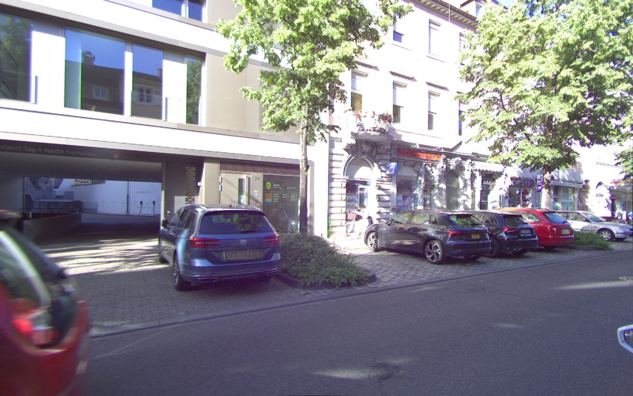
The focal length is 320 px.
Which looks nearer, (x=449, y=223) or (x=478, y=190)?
(x=449, y=223)

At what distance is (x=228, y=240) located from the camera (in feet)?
17.3

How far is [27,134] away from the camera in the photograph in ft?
29.5

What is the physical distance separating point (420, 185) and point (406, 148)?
2.18 m

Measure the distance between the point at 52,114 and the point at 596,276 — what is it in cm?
1439

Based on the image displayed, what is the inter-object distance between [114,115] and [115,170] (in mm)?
8468

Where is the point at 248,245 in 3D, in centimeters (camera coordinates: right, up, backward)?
(-118, -72, -543)

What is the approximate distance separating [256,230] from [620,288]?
6.84m

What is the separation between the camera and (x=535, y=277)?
281 inches

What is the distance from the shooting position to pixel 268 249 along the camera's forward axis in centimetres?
556

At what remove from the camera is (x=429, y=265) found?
823cm

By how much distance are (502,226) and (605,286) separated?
377 centimetres

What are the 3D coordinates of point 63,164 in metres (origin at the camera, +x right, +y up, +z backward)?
(-11.78, 1.57, -14.95)

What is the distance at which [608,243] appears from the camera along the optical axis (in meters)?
13.2

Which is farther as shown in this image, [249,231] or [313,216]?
[313,216]

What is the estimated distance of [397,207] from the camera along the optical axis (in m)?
17.7

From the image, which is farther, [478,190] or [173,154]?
[478,190]

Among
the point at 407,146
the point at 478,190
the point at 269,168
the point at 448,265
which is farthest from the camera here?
the point at 478,190

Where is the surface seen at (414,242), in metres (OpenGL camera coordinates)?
(2.75, -1.17, -9.38)

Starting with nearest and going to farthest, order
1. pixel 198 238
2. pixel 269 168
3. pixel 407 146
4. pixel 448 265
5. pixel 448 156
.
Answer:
pixel 198 238 → pixel 448 265 → pixel 269 168 → pixel 407 146 → pixel 448 156

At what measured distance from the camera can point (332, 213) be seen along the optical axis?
14.4 meters

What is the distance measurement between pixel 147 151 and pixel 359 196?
9222 millimetres

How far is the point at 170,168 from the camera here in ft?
38.9
